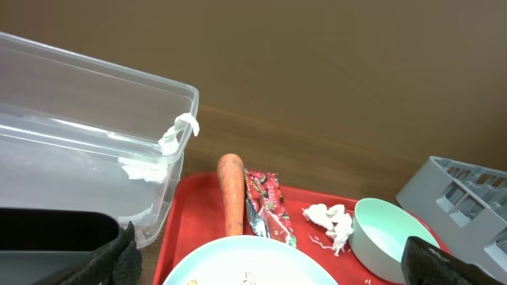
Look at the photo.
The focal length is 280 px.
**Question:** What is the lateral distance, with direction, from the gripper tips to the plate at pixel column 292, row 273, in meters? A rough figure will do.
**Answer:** From here, 0.02m to the right.

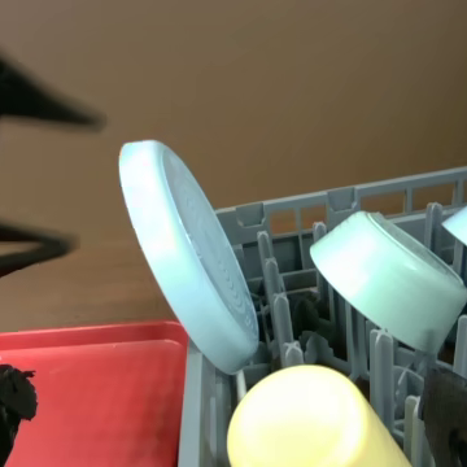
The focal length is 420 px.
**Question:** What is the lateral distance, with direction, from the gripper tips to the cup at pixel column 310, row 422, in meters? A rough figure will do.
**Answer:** From here, 0.03m to the right.

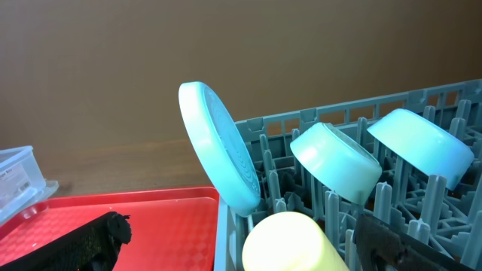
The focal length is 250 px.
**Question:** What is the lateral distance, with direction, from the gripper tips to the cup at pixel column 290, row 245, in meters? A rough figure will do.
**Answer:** From here, 0.03m to the right.

